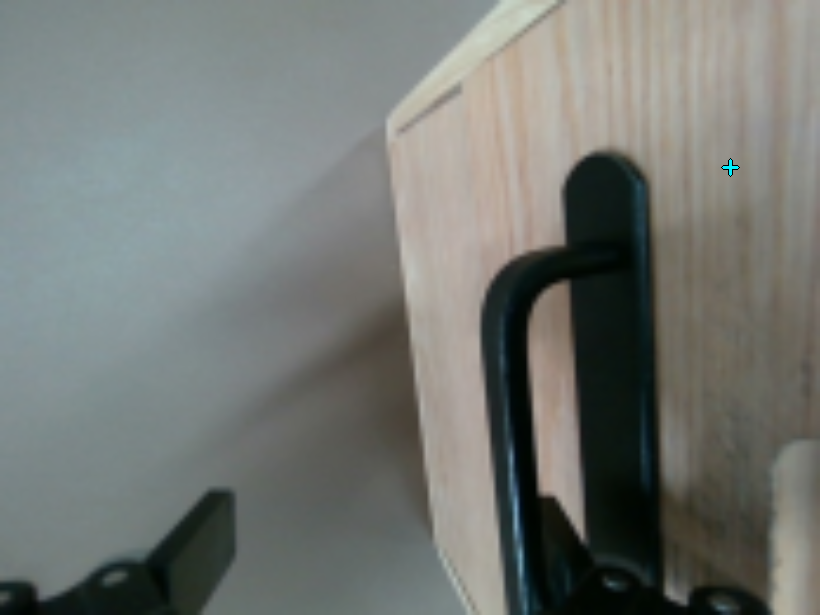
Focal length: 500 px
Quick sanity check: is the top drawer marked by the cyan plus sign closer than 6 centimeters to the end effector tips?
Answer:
nope
